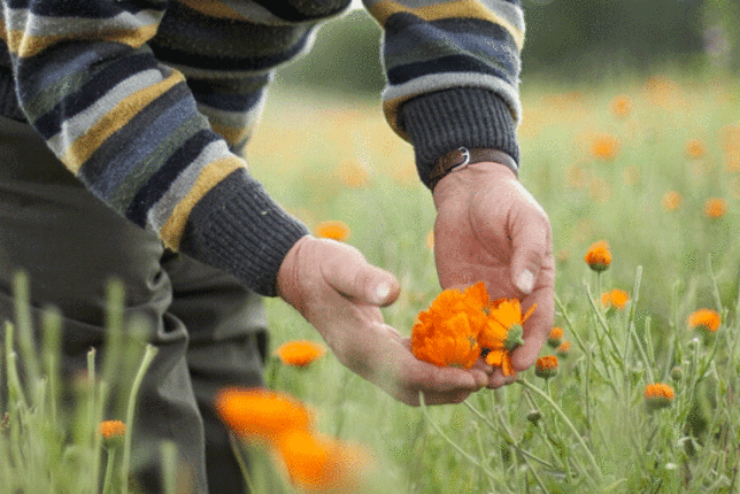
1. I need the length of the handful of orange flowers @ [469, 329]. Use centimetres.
8.1 centimeters
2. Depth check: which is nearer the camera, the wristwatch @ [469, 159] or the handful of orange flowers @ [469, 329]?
The handful of orange flowers
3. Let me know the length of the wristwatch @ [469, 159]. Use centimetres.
6.9 centimeters
